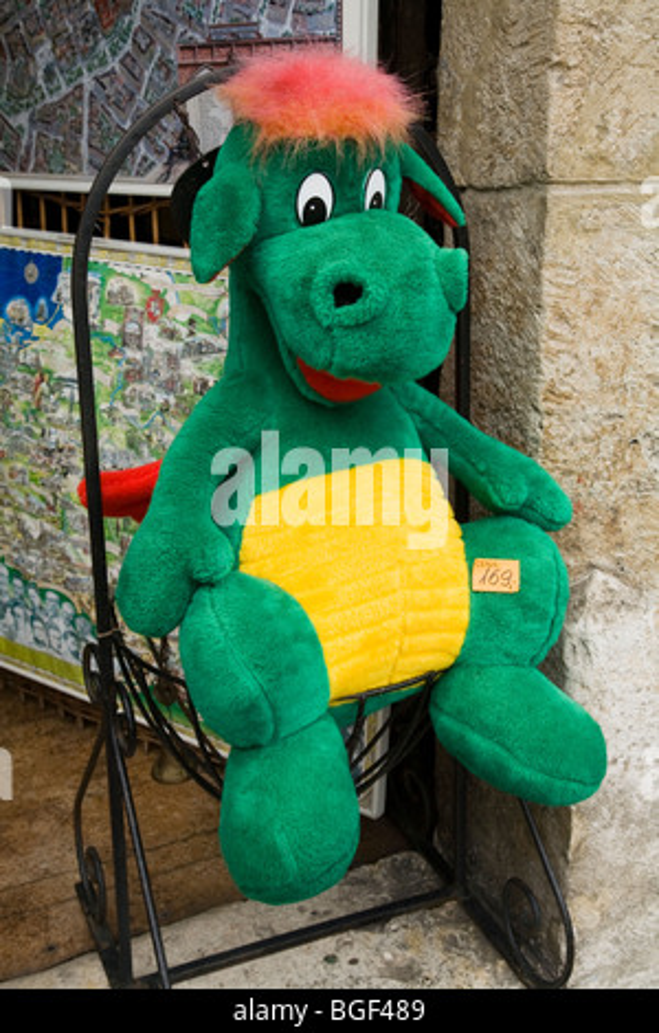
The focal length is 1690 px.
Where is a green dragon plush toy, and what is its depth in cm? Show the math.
Pixel: (341, 493)
Edge pixels: (302, 58), (341, 875)
Apparent span = sqrt((341 - 302)**2 + (875 - 58)**2) = 818 px
Physical span ~ 75.1 cm
Distance = focal length * physical span / apparent span = 1690 * 75.1 / 818 = 155.2 cm
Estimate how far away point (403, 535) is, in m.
1.599
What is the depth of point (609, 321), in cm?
178.5
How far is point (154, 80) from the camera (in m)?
2.112
